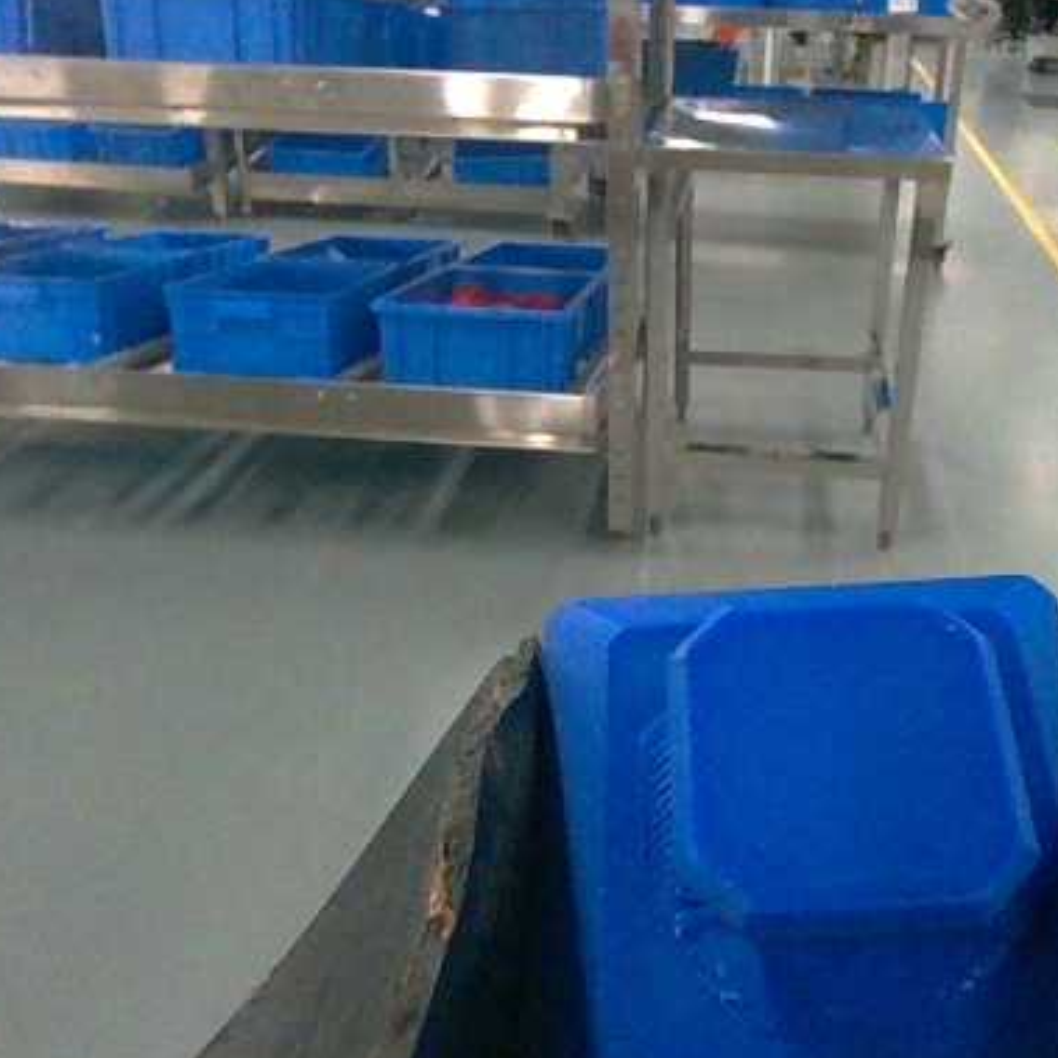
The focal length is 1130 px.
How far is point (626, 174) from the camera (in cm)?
194.8
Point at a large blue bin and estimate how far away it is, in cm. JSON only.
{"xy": [791, 922], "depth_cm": 6.9}
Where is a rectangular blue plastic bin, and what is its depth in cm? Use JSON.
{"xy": [436, 347], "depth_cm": 198.9}
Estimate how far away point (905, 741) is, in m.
0.077
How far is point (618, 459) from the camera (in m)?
2.187
